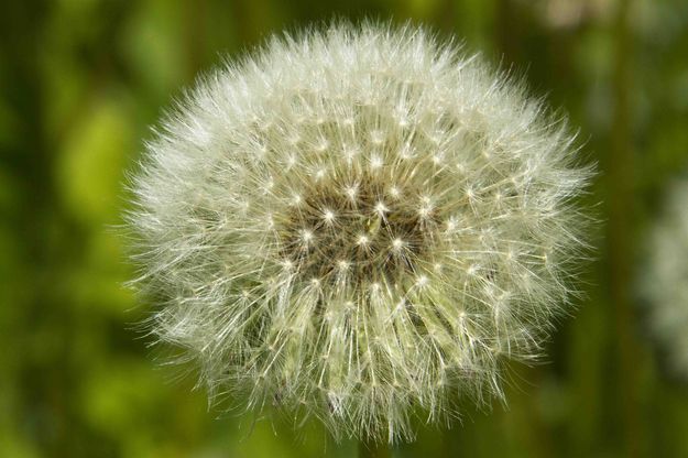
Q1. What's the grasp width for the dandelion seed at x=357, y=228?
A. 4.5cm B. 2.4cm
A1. A

